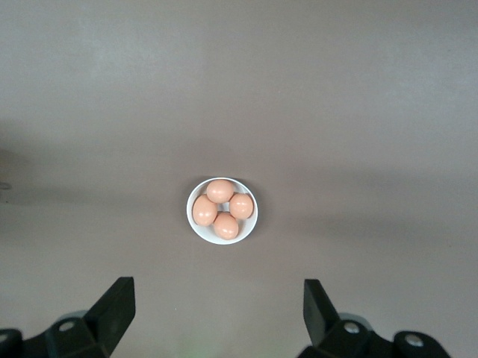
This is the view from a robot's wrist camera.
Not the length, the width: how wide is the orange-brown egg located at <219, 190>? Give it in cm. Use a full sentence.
The real-world width of the orange-brown egg located at <219, 190> is close to 4.4 cm.
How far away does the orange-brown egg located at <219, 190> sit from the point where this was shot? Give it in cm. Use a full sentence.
Along the camera's viewing axis, the orange-brown egg located at <219, 190> is 46.6 cm out.
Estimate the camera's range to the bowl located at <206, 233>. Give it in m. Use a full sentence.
The distance between the lens and the bowl located at <206, 233> is 0.502 m.
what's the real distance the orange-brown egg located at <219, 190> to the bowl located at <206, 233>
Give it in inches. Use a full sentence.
The estimated distance from the bowl located at <206, 233> to the orange-brown egg located at <219, 190> is 3.4 in.
